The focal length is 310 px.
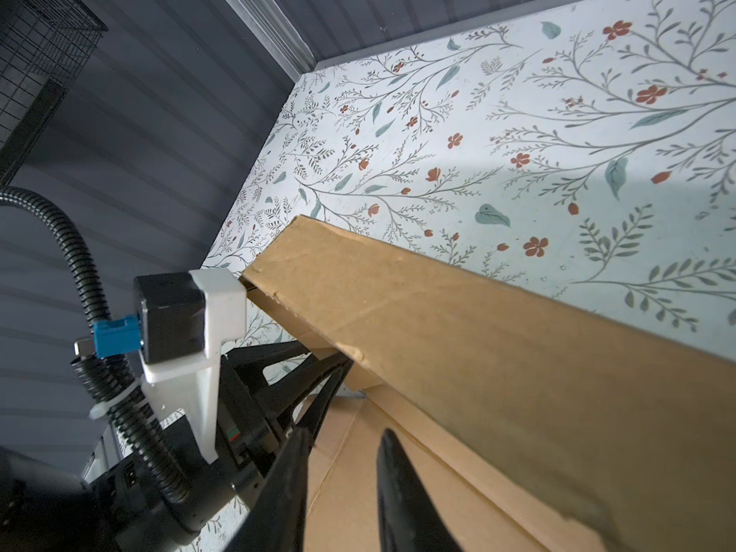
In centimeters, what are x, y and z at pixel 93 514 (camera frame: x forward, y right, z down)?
(14.1, -13.4, 10.9)

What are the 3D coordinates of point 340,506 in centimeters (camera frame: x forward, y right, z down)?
(25.4, -2.4, 17.5)

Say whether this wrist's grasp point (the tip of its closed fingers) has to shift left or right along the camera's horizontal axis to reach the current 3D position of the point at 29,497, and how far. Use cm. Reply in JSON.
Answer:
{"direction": "left", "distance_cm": 12.1}

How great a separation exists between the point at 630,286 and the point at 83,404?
752 mm

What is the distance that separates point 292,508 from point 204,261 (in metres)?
0.567

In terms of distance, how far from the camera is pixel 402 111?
0.390 metres

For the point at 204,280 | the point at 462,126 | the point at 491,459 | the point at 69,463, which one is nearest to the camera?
the point at 491,459

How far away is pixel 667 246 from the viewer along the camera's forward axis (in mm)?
211

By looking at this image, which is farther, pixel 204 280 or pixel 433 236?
pixel 433 236

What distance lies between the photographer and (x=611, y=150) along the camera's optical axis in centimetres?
24.8

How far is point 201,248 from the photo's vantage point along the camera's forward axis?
0.575 m

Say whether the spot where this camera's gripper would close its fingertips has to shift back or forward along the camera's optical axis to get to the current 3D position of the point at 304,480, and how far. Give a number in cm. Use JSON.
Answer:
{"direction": "back", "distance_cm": 1.9}

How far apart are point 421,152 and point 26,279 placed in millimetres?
572

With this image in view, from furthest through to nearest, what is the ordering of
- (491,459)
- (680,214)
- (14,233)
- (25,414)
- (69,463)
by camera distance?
(69,463), (25,414), (14,233), (680,214), (491,459)

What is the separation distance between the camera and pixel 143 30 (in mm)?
428

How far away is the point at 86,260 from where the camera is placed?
0.435ft

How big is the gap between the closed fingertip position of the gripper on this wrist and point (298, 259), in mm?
81

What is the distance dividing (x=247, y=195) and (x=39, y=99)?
28.8 centimetres

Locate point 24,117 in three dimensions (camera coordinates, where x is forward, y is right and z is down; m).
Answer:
(0.269, -0.335, -0.146)

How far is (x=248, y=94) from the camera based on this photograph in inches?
22.20

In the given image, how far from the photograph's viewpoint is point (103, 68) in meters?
0.406

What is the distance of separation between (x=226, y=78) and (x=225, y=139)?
0.097 metres

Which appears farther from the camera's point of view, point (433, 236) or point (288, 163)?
point (288, 163)

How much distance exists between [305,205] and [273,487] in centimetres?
40.0

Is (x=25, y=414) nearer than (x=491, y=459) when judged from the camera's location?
No

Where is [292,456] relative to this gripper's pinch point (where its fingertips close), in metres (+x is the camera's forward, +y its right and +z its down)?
(-0.017, -0.010, -0.006)

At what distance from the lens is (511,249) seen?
0.858 ft
